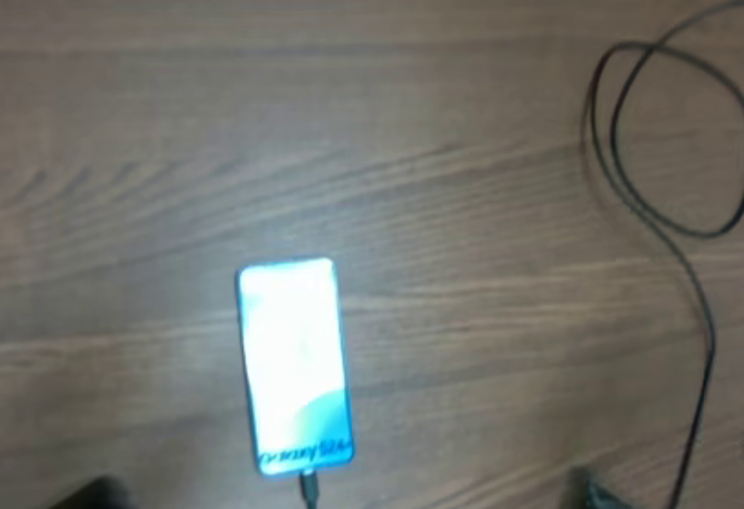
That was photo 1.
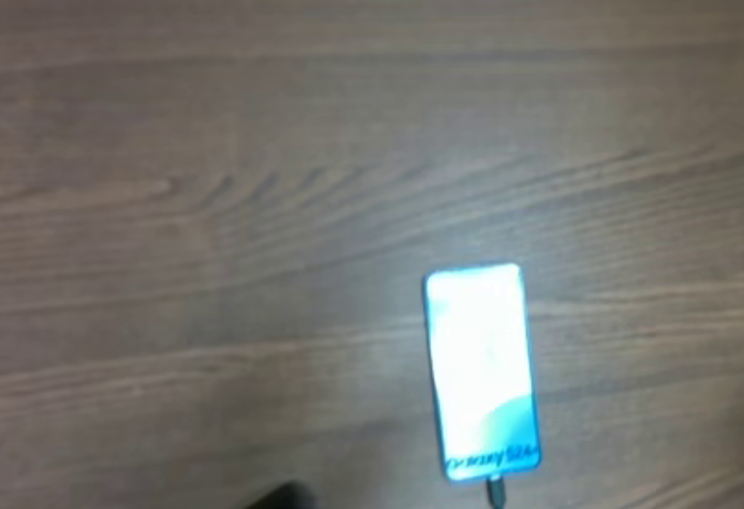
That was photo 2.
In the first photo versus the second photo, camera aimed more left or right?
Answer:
right
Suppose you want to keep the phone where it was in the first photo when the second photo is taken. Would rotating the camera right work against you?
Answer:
no
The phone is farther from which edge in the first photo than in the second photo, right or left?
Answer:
right
